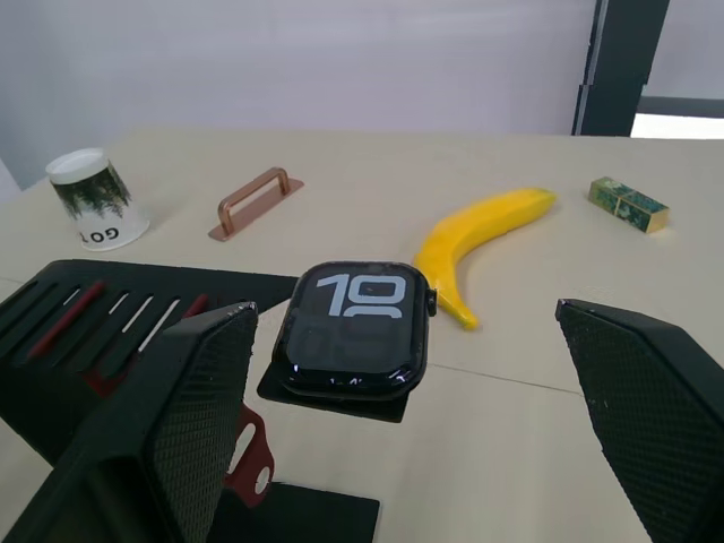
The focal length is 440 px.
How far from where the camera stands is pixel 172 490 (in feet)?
0.204

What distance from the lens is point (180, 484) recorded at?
6.4 centimetres

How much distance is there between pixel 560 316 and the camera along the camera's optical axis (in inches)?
4.07

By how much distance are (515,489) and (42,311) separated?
23.8cm

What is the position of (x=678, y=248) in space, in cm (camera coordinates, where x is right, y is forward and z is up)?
(27.2, 37.9, 1.7)

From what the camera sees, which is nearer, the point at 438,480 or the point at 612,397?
the point at 612,397

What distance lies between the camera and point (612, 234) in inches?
15.89

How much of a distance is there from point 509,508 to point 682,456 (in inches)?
7.93

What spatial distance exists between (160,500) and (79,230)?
0.511 meters

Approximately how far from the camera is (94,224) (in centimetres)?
47.5

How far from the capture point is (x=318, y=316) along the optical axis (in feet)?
0.361

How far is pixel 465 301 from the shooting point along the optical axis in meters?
0.357

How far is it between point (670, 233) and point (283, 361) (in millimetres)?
420

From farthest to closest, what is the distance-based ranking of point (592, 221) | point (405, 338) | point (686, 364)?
1. point (592, 221)
2. point (405, 338)
3. point (686, 364)

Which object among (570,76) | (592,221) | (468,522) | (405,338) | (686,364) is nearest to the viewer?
(686,364)

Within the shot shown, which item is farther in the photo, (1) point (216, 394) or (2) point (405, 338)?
(2) point (405, 338)

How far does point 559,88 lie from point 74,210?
29.22 inches

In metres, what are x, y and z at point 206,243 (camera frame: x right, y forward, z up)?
(-0.166, 0.479, 0.026)

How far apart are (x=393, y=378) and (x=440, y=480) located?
191 millimetres

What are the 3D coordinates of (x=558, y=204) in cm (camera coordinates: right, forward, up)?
(19.9, 44.9, 6.4)

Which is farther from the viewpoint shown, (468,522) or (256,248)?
(256,248)

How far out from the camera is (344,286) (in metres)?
0.118

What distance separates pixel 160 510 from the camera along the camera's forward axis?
0.200ft
